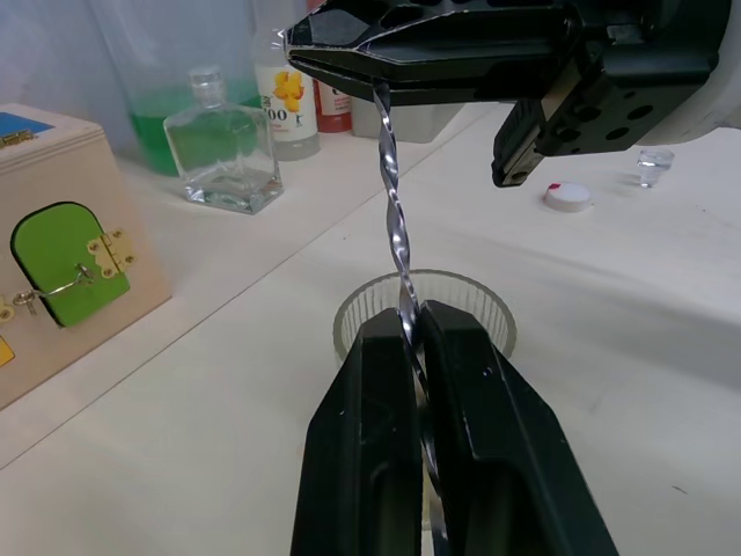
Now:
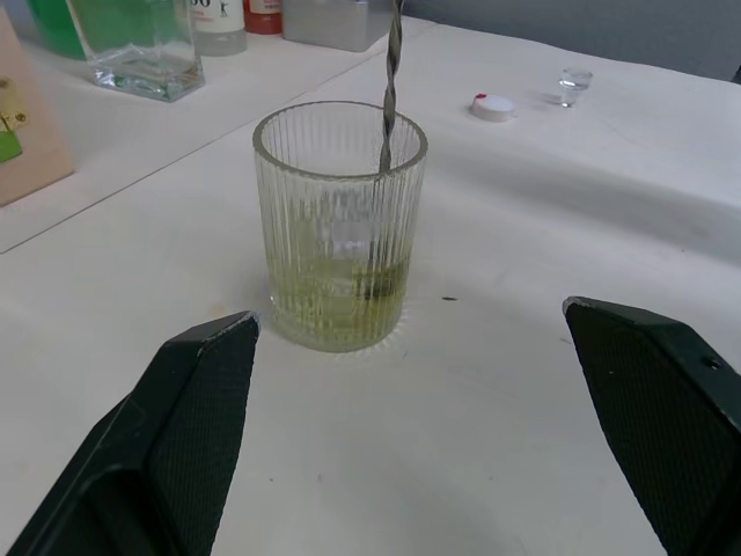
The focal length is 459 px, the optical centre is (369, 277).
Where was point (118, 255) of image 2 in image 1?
[212, 386]
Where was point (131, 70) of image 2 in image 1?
[218, 187]
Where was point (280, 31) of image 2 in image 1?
[350, 128]
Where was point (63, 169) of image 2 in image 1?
[162, 296]
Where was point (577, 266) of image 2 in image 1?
[684, 389]
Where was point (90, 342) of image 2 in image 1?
[191, 488]
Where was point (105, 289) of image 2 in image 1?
[202, 425]
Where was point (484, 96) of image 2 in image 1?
[558, 186]
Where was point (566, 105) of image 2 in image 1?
[647, 186]
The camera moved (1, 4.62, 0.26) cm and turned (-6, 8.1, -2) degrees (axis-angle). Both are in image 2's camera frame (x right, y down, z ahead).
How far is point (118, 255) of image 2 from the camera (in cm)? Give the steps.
Same point in image 1: (212, 386)
Lens distortion: small
Without the rotation = (212, 386) rotated by (6, -8.1, 2) degrees = (136, 334)
Shift in y = 334 - 255 = 79 px
Pixels from centre = 334 - 277 = 57 px
Depth = (focal length × move down - pixels from centre × move ahead) / shift = (459 × 4.62 - 57 × 0.26) / 79 = (2120.58 - 14.82) / 79 = 2105.76 / 79 = 26.7 cm
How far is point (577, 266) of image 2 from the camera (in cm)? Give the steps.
Same point in image 1: (684, 389)
Lens distortion: small
Without the rotation = (684, 389) rotated by (6, -8.1, 2) degrees = (589, 341)
Shift in y = 341 - 266 = 75 px
Pixels from centre = 341 - 277 = 64 px
Depth = (focal length × move down - pixels from centre × move ahead) / shift = (459 × 4.62 - 64 × 0.26) / 75 = (2120.58 - 16.64) / 75 = 2103.94 / 75 = 28.1 cm
